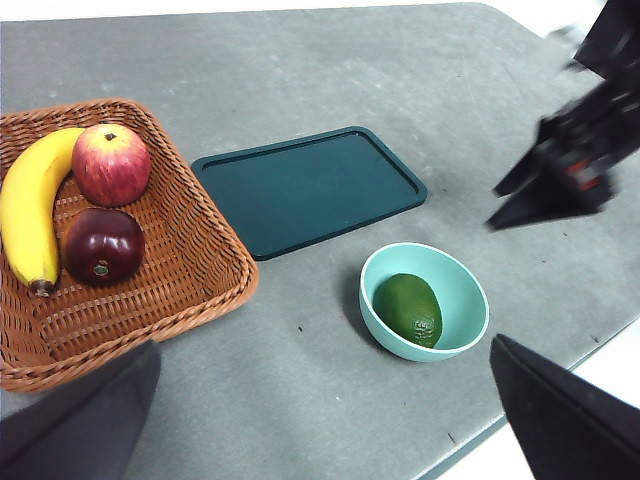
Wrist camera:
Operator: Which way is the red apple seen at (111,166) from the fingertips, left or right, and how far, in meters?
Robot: 0.199 meters to the left
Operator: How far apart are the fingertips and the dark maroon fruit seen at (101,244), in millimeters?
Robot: 304 millimeters
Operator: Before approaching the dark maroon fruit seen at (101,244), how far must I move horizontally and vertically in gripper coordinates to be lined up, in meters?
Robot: 0.182 meters to the left, 0.060 meters down
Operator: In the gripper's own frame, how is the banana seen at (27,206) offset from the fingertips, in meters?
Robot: 0.257 meters to the left, 0.038 meters down, 0.270 meters forward
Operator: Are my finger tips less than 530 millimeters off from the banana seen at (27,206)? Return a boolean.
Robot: true
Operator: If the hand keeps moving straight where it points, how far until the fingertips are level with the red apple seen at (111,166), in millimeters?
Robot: 310 millimeters
